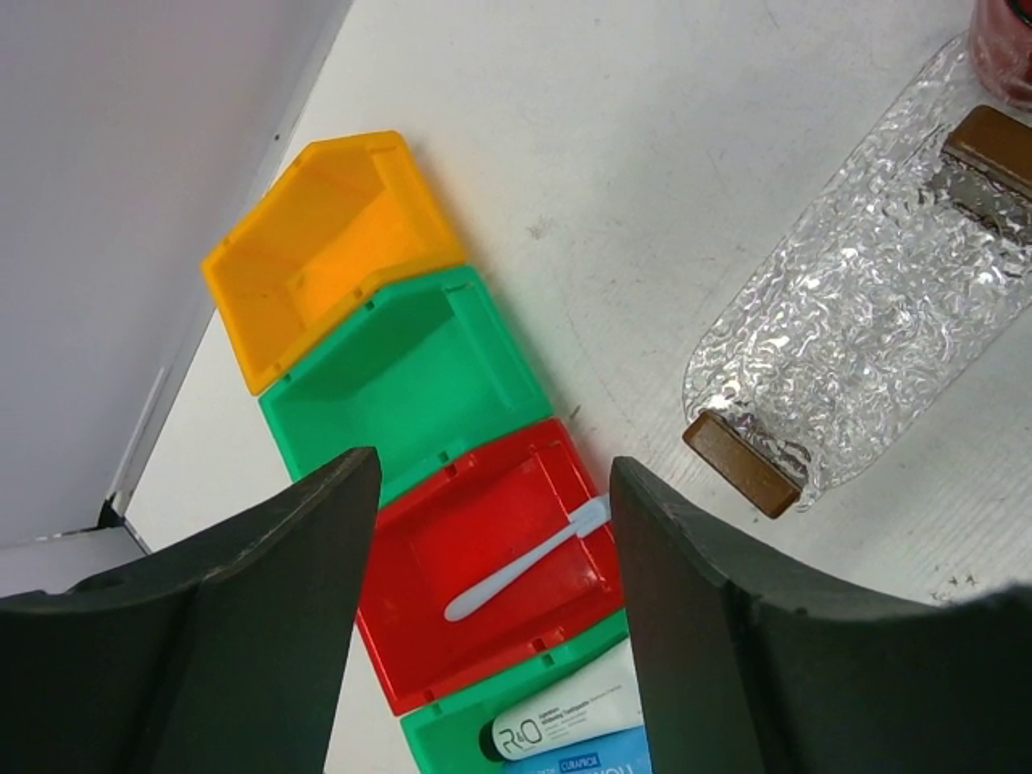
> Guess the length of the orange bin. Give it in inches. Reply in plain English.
Looks like 7.2 inches.
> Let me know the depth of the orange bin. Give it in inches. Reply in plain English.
The depth is 20.3 inches.
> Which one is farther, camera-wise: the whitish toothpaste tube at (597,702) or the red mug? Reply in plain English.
The whitish toothpaste tube, it's more distant.
